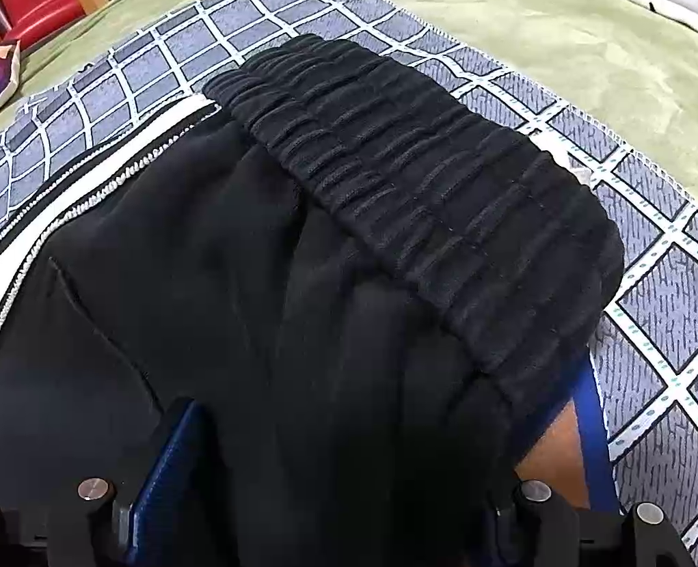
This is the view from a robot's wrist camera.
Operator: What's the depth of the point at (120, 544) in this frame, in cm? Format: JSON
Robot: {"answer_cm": 5.6}
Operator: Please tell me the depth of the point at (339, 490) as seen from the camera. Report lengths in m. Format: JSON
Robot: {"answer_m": 0.084}
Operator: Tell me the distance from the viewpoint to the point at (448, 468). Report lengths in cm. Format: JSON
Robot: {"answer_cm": 8.1}
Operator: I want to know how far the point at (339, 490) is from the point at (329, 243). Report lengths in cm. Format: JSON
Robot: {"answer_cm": 5.6}
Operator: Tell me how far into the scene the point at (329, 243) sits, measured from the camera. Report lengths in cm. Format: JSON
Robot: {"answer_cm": 9.7}
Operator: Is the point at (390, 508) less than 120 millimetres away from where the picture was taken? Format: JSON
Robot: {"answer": true}
